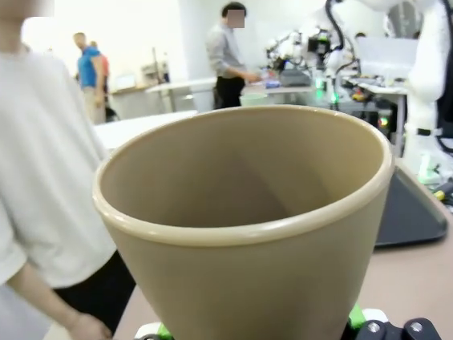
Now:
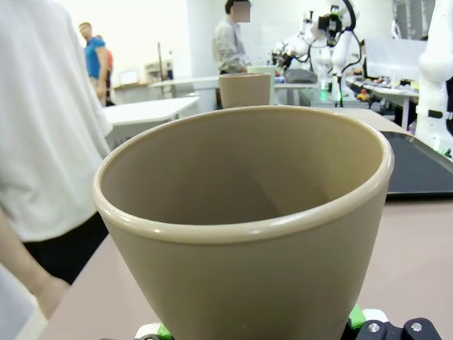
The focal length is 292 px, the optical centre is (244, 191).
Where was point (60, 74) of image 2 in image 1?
[65, 132]
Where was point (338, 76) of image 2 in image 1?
[332, 78]
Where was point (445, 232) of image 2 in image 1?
[408, 283]
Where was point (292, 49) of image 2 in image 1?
[285, 53]
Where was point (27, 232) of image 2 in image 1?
[55, 280]
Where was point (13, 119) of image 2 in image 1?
[30, 187]
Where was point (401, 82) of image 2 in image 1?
[395, 80]
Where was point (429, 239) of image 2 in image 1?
[392, 290]
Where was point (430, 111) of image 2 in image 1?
[419, 130]
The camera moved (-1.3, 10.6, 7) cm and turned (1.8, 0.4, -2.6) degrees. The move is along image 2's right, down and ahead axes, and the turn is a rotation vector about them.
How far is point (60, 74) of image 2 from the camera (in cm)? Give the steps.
Same point in image 1: (65, 132)
Lens distortion: too large to triangulate
Depth by eye ≈ 46.3 cm
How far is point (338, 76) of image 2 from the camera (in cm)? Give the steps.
Same point in image 1: (332, 78)
Lens distortion: too large to triangulate
Depth by eye ≈ 208.8 cm
